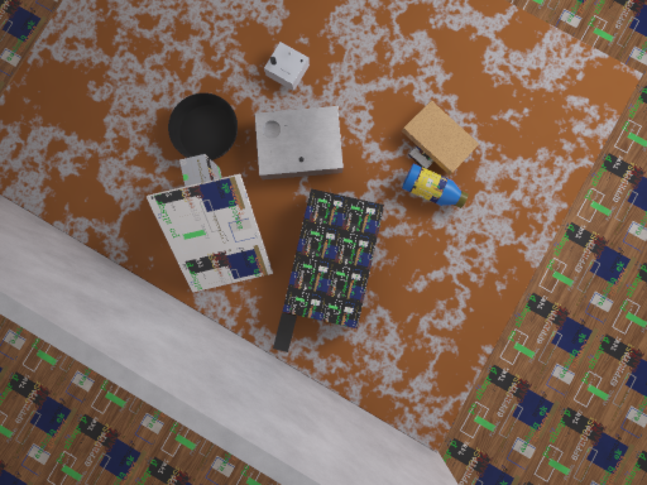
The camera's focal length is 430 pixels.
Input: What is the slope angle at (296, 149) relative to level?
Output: about 0°
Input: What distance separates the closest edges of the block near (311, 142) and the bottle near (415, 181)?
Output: about 116 mm
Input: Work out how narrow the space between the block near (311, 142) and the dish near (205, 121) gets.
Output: about 34 mm
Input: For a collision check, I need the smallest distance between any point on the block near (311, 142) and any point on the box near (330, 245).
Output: about 37 mm
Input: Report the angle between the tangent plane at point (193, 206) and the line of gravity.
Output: about 51°
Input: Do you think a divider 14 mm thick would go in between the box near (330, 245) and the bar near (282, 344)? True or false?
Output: false
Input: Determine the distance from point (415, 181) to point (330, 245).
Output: about 194 mm
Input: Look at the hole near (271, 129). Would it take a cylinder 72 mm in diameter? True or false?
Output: false
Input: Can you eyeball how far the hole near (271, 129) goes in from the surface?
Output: about 12 mm
